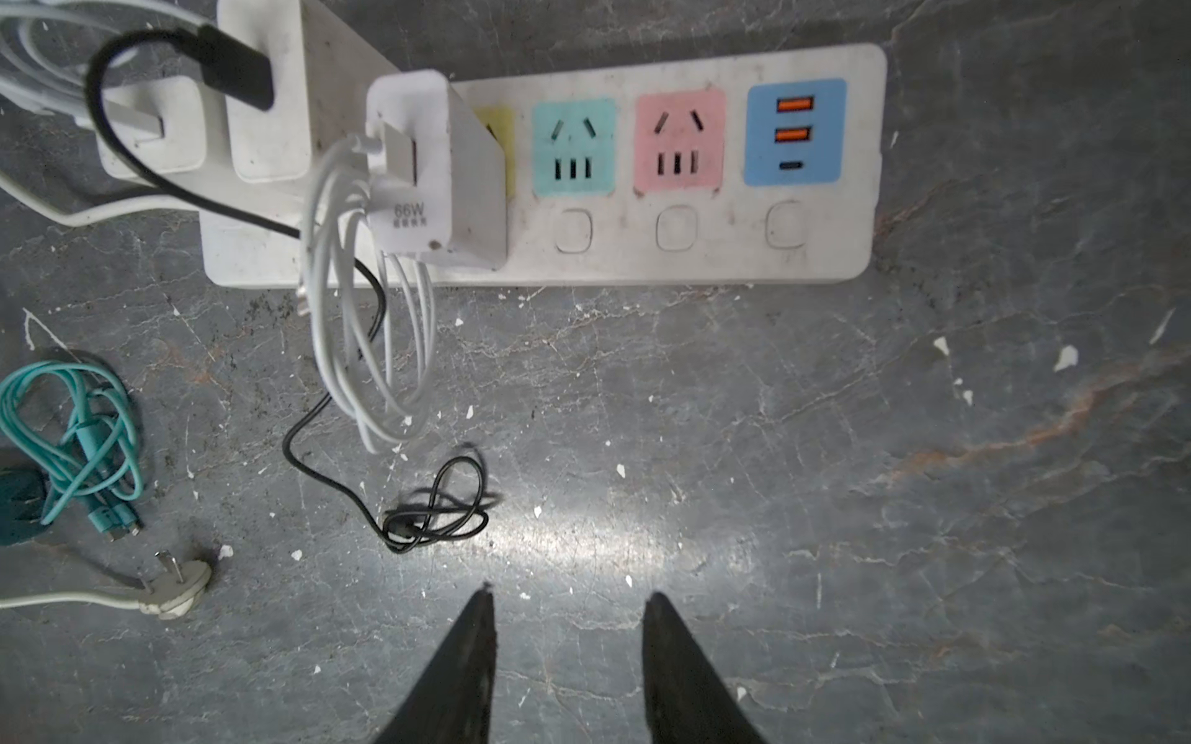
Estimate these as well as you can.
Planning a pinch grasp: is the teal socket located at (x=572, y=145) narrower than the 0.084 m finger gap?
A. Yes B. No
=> A.
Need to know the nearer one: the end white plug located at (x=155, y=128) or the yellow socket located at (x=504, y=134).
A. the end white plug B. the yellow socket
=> A.
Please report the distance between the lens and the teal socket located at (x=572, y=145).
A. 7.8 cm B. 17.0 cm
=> B.
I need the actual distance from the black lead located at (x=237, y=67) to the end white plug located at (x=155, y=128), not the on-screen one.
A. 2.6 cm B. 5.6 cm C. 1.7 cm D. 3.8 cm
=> D.
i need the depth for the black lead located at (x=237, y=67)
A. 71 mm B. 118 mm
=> B.
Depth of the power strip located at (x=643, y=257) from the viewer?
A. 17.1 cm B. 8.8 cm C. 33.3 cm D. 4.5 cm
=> A.
